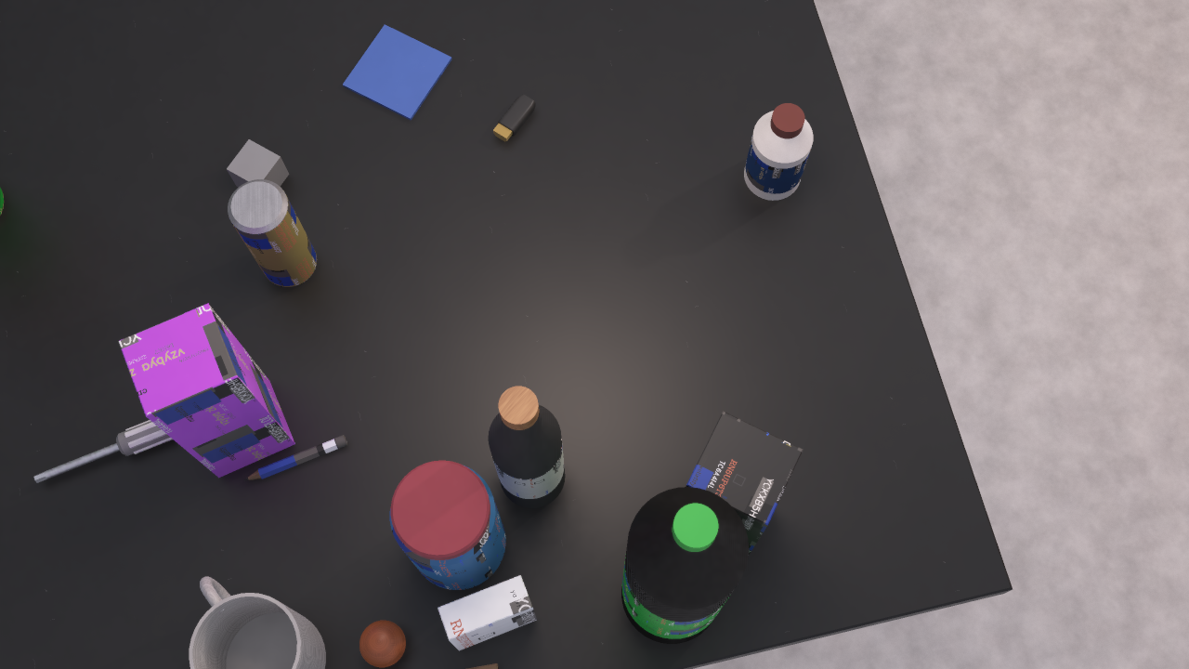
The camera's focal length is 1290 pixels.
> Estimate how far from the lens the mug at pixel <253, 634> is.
About 1138 millimeters
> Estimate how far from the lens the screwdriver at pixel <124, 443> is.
About 1177 millimeters
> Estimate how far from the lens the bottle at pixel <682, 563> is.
About 887 millimeters
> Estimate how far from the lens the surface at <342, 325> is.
About 1239 millimeters
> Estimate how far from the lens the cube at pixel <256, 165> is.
About 1254 millimeters
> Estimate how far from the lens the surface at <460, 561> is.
About 1029 millimeters
